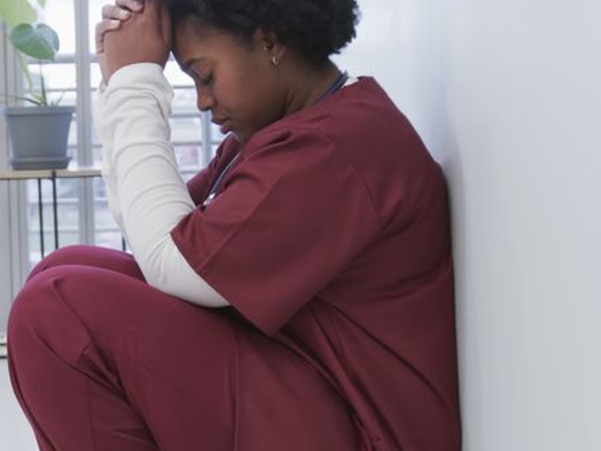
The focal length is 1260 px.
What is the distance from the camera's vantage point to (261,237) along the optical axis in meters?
1.25

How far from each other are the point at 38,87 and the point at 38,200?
1.23 ft

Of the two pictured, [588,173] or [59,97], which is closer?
[588,173]

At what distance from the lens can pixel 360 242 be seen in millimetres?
1260

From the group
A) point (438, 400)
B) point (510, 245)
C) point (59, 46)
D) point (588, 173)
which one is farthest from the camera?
point (59, 46)

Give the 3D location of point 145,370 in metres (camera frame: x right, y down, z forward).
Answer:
(-0.16, 0.15, 1.31)

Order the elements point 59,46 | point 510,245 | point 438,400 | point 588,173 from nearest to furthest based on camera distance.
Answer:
point 588,173, point 510,245, point 438,400, point 59,46

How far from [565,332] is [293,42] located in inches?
20.8

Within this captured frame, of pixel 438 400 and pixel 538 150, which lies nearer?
pixel 538 150

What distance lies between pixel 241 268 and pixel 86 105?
9.79 feet

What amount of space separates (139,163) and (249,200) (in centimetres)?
19

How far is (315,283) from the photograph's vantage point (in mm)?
1260

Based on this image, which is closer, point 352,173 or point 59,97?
point 352,173

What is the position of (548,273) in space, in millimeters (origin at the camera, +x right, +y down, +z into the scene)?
(200, 39, 1058)

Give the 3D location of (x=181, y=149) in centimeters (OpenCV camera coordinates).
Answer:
(-44, -28, 465)

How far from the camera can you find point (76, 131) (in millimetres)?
4179

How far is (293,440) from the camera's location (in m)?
1.28

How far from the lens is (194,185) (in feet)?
5.94

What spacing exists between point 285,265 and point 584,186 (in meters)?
0.39

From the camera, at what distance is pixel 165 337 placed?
1312mm

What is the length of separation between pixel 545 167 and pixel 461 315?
376 millimetres

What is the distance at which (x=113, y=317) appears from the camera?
132 cm

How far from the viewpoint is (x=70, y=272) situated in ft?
4.50
